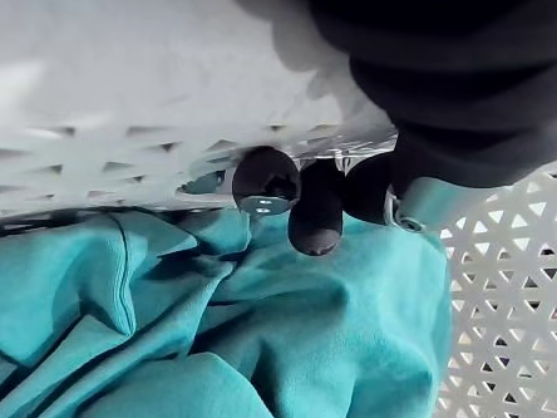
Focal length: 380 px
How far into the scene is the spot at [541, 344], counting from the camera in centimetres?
roughly 17.1 centimeters
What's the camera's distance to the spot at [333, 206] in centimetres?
roughly 10.6 centimeters
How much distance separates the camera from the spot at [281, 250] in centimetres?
roughly 13.1 centimeters
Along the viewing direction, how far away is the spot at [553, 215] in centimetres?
roughly 16.2 centimeters
